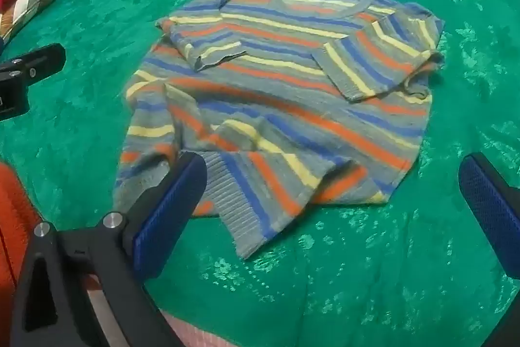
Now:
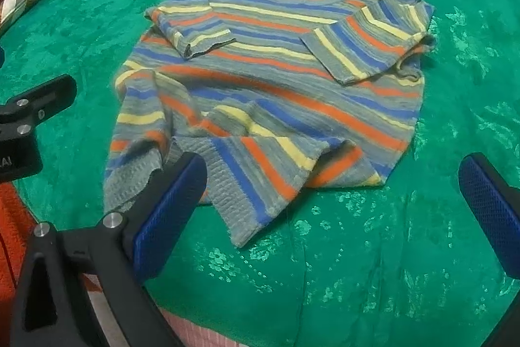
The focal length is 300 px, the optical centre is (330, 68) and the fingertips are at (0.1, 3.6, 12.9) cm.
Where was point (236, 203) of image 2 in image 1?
[242, 216]
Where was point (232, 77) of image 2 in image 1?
[242, 92]
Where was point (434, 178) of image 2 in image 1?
[437, 197]
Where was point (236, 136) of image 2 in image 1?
[244, 151]
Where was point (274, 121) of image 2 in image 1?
[281, 137]
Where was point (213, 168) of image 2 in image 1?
[222, 181]
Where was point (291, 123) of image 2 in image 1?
[299, 140]
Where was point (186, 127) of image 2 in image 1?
[196, 141]
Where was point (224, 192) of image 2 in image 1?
[231, 205]
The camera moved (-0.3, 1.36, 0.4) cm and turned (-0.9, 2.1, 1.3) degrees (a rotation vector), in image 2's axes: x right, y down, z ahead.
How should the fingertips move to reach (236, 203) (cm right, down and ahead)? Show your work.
Match in image 1: (242, 216)
Lens distortion: too large to triangulate
Depth by eye ~ 22.4 cm
Right of the camera ~ -7.9 cm
Down from the camera ~ 11.4 cm
From the fingertips = (right, down, depth) - fingertips = (-7.9, 11.4, 22.4) - (0.1, 3.6, 12.9) = (-8.0, 7.8, 9.5) cm
Between the fingers? no
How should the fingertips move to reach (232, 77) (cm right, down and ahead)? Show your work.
Match in image 1: (242, 92)
Lens distortion: small
Corrected for the turn = (242, 92) rotated by (0.9, -2.1, -1.3) degrees = (231, 90)
Disparity in y = 90 - 77 = 13 px
Pixels from centre = 90 - 68 = 22 px
Depth = (focal length * move down - pixels from centre * move ahead) / disparity = (300 * 1.36 - 22 * 0.4) / 13 = (408 - 8.8) / 13 = 399.2 / 13 = 30.7 cm
Right of the camera ~ -10.4 cm
Down from the camera ~ 1.0 cm
From the fingertips = (right, down, depth) - fingertips = (-10.4, 1.0, 30.7) - (0.1, 3.6, 12.9) = (-10.5, -2.6, 17.8) cm
Between the fingers? no
